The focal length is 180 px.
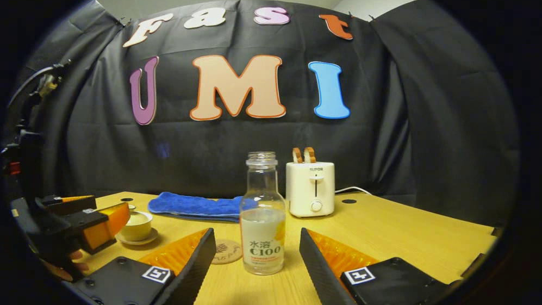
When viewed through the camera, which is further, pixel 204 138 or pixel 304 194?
pixel 204 138

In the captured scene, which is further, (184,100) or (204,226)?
(184,100)

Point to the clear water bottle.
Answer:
(262, 217)

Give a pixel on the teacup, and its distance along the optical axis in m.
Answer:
[137, 224], 0.246 m

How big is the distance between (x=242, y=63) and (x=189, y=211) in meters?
0.757

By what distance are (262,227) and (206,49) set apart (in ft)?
2.990

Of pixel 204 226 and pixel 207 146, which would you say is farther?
pixel 207 146

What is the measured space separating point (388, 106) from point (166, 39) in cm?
134.8

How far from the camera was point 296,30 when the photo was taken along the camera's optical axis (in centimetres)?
75.6

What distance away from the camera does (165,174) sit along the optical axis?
2.326 ft

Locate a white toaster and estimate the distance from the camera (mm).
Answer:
(311, 188), 513 mm

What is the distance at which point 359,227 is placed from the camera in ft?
1.309

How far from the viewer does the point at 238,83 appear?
0.729 metres

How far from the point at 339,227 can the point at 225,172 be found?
0.528 meters

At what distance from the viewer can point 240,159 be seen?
745mm

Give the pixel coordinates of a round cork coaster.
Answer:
[226, 252]

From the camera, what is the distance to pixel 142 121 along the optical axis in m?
0.672

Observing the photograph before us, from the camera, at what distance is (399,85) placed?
752mm

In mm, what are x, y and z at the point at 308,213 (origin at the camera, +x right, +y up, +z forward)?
(121, -220, 509)

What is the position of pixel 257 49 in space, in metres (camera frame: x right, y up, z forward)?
(-0.058, 0.599, 0.737)

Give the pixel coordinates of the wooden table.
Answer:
[402, 234]

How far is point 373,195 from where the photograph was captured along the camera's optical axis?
79.2 centimetres
